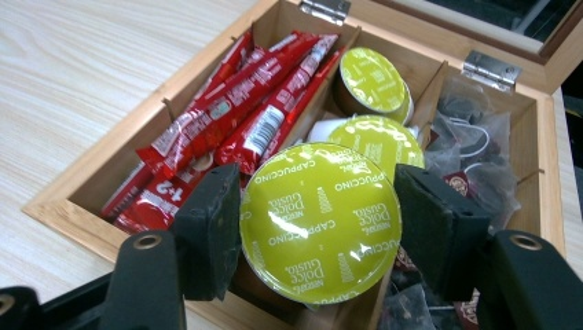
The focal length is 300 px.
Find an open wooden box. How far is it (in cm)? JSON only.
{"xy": [83, 202], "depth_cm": 13.6}
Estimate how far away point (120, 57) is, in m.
0.285
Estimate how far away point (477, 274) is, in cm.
6.9
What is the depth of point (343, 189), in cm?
8.3
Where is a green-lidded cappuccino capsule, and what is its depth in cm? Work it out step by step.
Pixel: (321, 222)
Edges: (320, 142), (320, 304)
Apparent size = 304 - 142 = 162 px
Real size ≈ 4.4 cm
Distance from the camera = focal length × real size / apparent size = 300 × 4.4 / 162 = 8.1 cm
